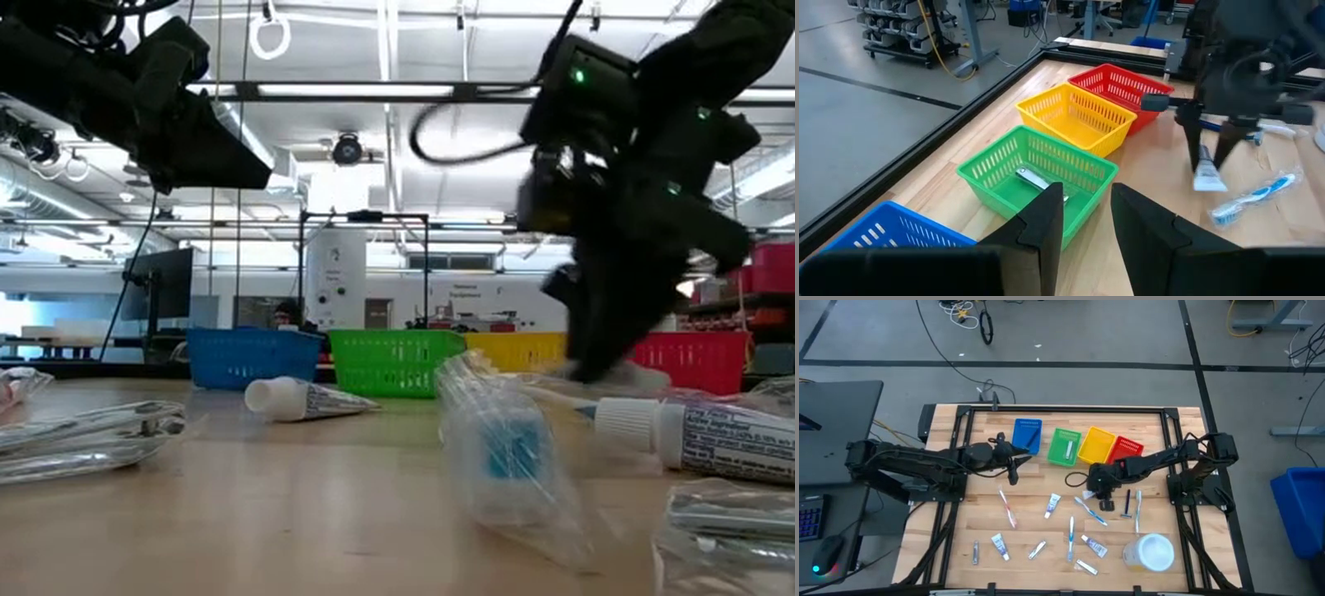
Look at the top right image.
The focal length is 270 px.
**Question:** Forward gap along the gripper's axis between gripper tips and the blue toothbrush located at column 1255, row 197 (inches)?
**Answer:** 7.6

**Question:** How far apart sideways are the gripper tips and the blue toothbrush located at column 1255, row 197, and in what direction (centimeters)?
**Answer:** right: 22.8

